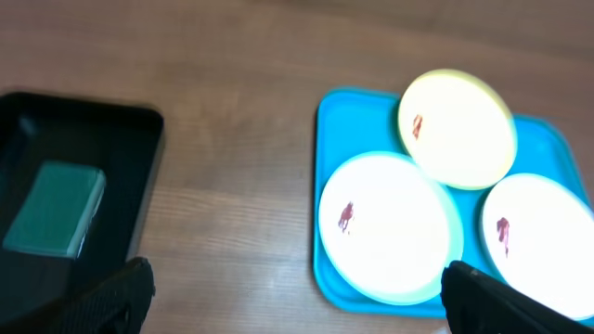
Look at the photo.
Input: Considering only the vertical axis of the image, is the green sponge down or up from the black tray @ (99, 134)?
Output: down
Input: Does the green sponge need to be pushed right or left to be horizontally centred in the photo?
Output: right
